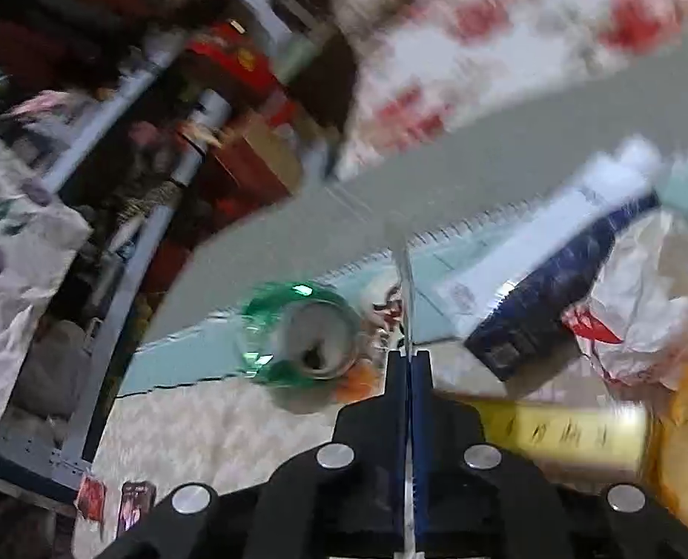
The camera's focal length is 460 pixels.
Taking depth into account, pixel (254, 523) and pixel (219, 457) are 13.1 inches apart.
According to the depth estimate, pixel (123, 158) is 59.6 inches from the camera.
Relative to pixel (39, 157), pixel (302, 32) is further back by 32.3 inches.
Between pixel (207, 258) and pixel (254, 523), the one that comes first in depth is pixel (254, 523).
